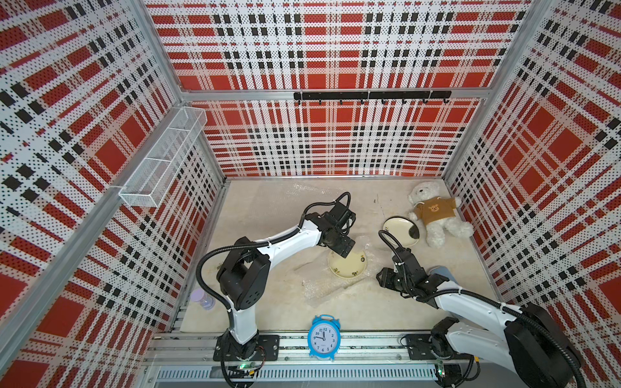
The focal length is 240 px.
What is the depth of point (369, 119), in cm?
102.9
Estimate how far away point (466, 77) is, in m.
0.884
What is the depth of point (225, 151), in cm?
114.5
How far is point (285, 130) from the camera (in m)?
1.069
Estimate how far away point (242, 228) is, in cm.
104.6
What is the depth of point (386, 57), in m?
0.828
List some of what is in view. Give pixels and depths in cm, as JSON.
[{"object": "white teddy bear brown shirt", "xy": [439, 214], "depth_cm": 99.8}, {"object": "black hook rail", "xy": [341, 95], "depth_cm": 89.3}]
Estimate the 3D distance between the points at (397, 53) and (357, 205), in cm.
61.4
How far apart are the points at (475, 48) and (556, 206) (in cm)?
57.3
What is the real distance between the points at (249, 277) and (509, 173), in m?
0.934
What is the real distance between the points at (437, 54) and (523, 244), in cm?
71.0
